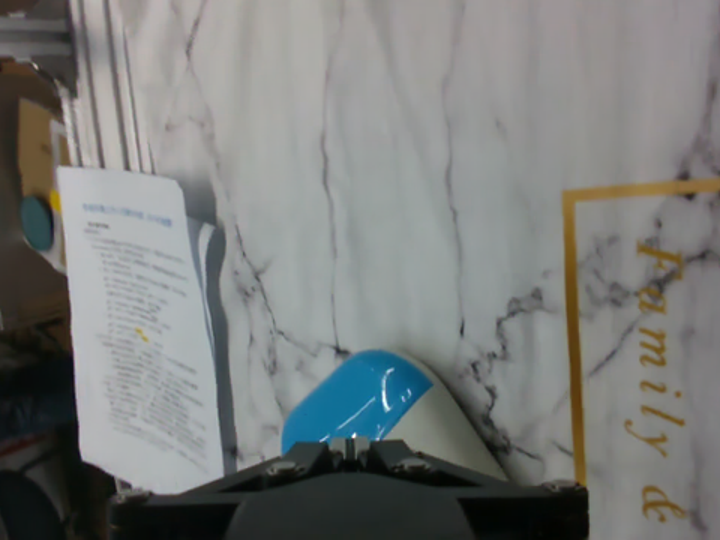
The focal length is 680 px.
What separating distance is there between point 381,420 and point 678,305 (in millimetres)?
161

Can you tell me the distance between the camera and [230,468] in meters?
0.536

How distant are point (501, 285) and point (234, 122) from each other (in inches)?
8.34

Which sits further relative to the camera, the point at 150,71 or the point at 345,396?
the point at 150,71

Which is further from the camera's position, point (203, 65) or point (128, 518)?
point (203, 65)

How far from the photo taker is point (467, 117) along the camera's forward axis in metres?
0.320

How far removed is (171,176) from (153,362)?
17.2 cm

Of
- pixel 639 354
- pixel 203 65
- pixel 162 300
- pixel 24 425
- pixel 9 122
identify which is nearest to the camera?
pixel 639 354

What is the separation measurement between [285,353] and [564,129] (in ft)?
0.808

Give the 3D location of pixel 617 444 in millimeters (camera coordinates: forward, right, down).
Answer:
(307, 116, 79)

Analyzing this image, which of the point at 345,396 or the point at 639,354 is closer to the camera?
the point at 639,354

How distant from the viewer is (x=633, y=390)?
0.296 meters

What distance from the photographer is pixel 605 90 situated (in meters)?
0.274

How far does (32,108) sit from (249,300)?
1489 millimetres

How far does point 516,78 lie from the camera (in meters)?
0.299

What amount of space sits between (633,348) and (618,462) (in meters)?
0.056

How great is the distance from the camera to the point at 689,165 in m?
0.260

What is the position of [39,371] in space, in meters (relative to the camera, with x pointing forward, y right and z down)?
(2.111, -0.991, 0.313)

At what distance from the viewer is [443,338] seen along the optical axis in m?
0.361

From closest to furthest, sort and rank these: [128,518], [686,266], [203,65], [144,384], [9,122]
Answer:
1. [128,518]
2. [686,266]
3. [203,65]
4. [144,384]
5. [9,122]

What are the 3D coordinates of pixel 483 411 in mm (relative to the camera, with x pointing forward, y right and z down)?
(354, 64, 74)

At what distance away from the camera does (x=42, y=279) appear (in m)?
1.939

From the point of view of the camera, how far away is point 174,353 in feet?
1.806
